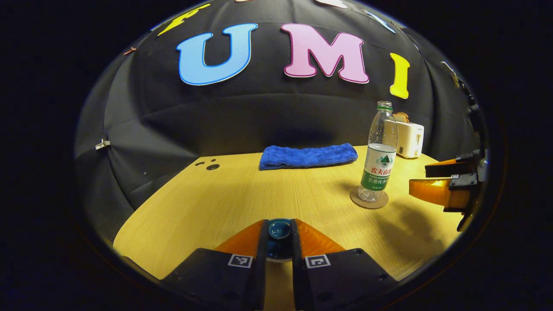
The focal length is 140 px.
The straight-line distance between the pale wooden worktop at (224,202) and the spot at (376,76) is seven hundred fifty-eight millimetres.
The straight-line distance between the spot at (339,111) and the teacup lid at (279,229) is five hundred twenty-four millimetres.
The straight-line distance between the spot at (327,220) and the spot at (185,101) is six hundred thirty millimetres.
